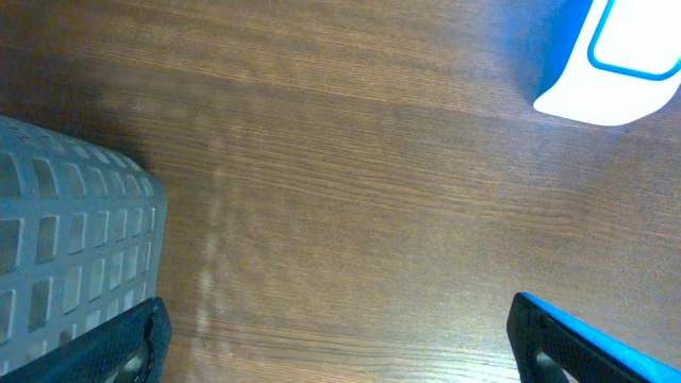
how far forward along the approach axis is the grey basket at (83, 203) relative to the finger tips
That'd be 112 mm.

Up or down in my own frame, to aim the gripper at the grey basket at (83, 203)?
Move down.

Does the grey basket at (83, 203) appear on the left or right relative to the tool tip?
It's left for the grey basket at (83, 203).

